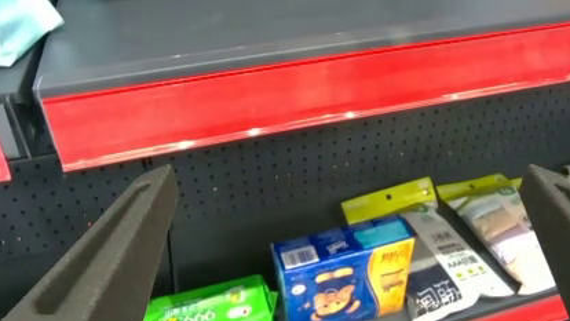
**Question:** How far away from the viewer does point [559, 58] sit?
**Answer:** 30.6 centimeters.

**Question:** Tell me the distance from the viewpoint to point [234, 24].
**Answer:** 30.9 centimeters.

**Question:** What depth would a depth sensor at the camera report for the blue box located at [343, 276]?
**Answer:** 50.7 centimeters.

